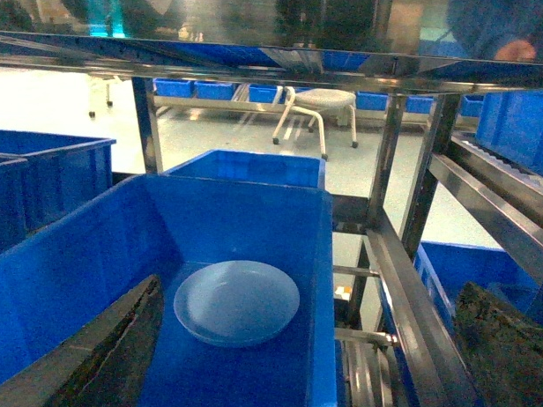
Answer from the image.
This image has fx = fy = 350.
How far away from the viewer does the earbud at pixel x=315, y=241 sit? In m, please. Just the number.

No earbud visible.

How far away does the surface at x=177, y=277 sit from the point where this was shot? In m, please. Just the number.

0.607

Find the distance between the tray at pixel x=237, y=301 and the camera. In m, please. Just the number.

0.546

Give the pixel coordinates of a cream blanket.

No cream blanket visible.

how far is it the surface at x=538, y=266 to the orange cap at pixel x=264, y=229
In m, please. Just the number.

Not in view.

